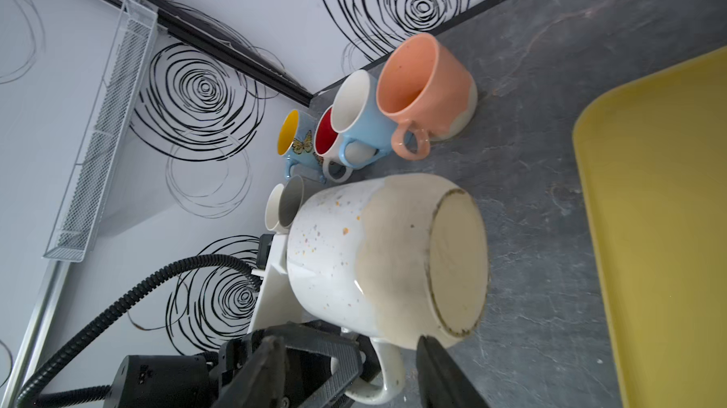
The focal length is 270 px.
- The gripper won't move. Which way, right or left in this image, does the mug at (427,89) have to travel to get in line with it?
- left
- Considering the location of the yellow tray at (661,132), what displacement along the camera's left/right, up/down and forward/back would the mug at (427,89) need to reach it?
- right 15cm, down 6cm, back 7cm
